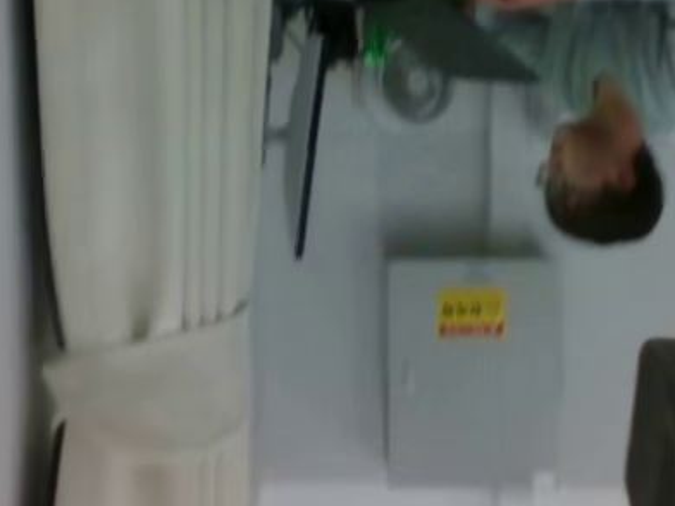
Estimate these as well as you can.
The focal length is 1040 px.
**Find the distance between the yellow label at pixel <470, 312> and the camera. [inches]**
Depth: 141.9 inches.

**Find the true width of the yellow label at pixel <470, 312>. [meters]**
About 0.231 meters.

